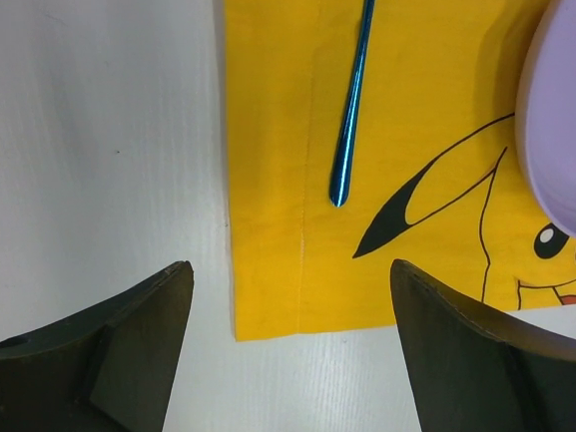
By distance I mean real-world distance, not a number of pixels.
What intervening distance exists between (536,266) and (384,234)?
0.13 metres

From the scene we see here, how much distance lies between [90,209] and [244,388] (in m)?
0.15

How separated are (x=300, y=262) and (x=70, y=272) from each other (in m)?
0.13

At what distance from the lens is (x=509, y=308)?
286mm

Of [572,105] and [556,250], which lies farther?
[556,250]

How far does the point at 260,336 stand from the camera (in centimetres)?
24.7

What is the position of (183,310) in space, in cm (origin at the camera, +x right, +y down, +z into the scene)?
(-3.7, 3.4, 13.7)

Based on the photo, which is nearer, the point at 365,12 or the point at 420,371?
the point at 420,371

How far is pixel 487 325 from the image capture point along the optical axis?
3.28 inches

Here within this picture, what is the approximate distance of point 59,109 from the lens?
0.570ft

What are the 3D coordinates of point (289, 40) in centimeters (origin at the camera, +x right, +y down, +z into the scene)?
(0.1, -8.2, 18.2)

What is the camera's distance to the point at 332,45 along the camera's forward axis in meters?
0.19

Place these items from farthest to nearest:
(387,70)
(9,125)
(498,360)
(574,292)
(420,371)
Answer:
(574,292)
(387,70)
(9,125)
(420,371)
(498,360)

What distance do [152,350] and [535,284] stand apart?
281 millimetres

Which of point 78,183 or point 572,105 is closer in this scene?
point 78,183

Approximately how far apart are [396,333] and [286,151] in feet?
0.51

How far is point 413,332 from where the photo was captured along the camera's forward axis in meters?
0.12

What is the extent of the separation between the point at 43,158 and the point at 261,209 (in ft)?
0.35

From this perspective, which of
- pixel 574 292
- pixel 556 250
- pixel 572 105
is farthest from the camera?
pixel 574 292

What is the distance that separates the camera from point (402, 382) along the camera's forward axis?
0.967 ft

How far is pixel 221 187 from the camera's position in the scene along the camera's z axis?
0.20m

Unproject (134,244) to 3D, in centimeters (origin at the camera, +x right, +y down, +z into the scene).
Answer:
(-8.2, 1.5, 20.6)

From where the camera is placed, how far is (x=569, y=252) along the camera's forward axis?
0.28 metres
